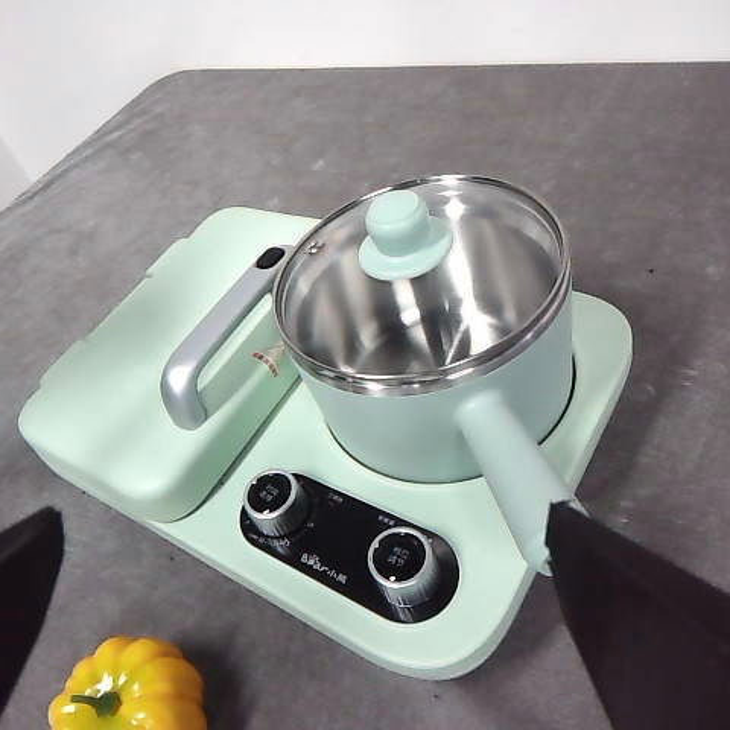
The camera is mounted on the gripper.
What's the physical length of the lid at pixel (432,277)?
6.0 inches
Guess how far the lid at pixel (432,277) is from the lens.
13.6 inches
